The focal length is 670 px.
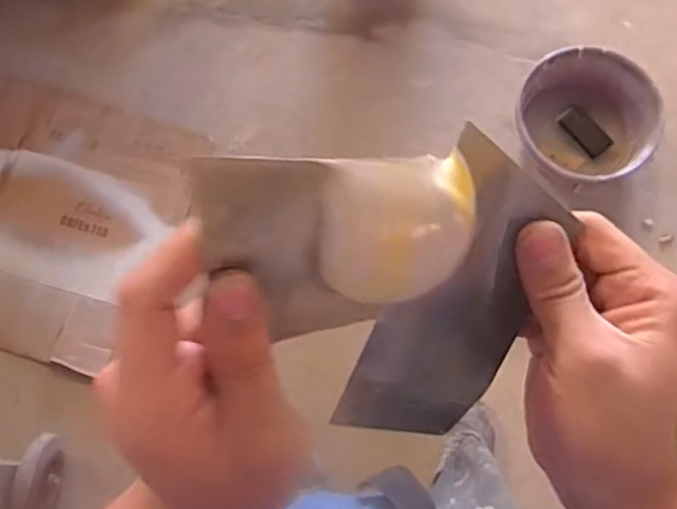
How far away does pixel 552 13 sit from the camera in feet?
6.225

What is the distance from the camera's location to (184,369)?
0.735 feet

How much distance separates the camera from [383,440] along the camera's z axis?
1.567 metres

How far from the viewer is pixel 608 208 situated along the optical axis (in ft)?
5.931

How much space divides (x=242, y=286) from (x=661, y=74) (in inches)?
80.58

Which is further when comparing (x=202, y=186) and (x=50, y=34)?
(x=50, y=34)

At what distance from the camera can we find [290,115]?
5.940 feet

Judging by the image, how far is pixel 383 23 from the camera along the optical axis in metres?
1.875

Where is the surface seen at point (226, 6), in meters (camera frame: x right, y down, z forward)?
(-0.325, -0.719, 1.951)

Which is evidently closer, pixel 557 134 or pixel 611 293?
pixel 611 293

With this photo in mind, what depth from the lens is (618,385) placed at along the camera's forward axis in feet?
0.870

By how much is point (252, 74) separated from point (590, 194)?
3.184ft

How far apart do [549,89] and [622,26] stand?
1.287 ft

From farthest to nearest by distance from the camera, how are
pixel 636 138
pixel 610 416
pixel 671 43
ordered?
pixel 671 43 → pixel 636 138 → pixel 610 416

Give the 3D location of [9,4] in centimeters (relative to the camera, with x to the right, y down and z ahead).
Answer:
(-94.1, -71.5, 192.3)

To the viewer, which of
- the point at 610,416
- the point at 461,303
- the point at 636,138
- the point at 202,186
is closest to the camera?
the point at 202,186

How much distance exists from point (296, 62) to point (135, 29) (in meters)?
0.503

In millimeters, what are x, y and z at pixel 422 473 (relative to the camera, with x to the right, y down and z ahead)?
(192, 501, 1542)

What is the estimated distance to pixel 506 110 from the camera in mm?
1701

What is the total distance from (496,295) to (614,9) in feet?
6.427

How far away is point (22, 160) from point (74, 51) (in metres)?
0.446

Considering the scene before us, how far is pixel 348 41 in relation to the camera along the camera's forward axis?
188.9 centimetres

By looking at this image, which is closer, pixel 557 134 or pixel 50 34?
pixel 557 134
